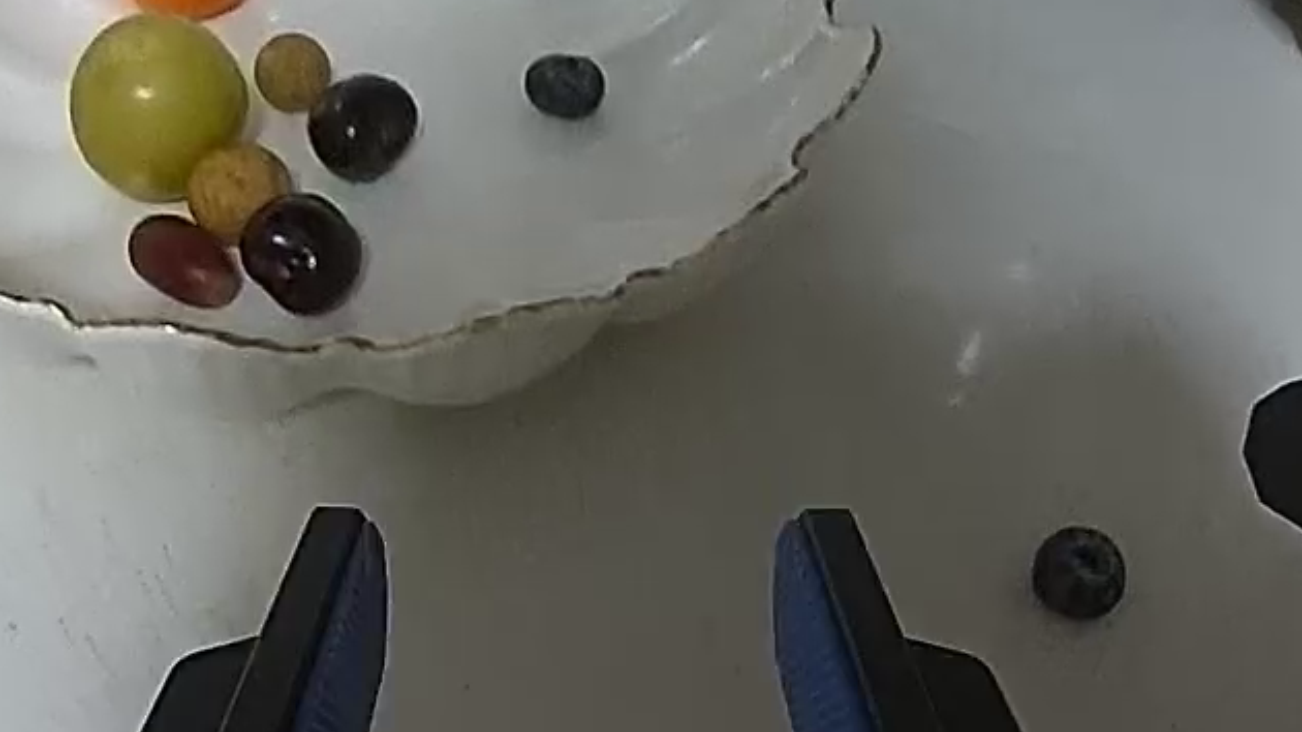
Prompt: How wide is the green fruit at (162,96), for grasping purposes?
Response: 45 mm.

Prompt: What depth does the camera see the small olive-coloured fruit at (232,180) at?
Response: 306 mm.

